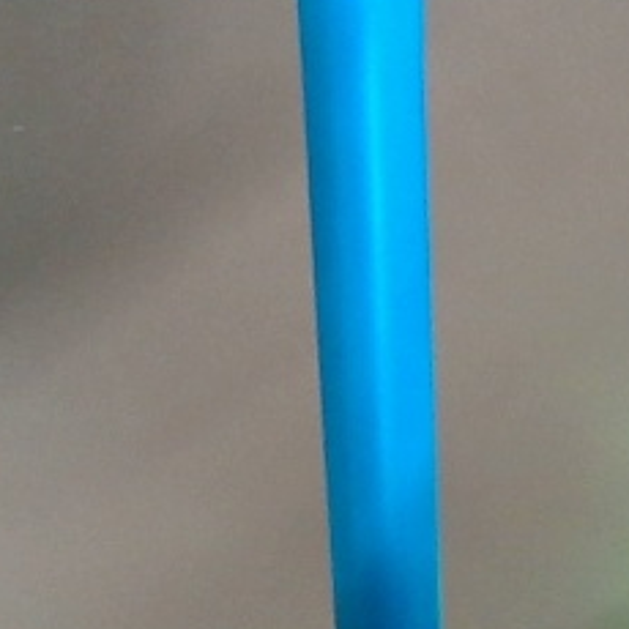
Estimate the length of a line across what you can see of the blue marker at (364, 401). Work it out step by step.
Real span: about 1.4 cm
Edge pixels: (324, 403), (433, 400)
Span in pixels = sqrt((433 - 324)^2 + (403 - 400)^2) = 109 px
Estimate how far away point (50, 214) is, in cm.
33.1
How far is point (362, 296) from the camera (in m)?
0.130
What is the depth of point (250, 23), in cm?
30.8
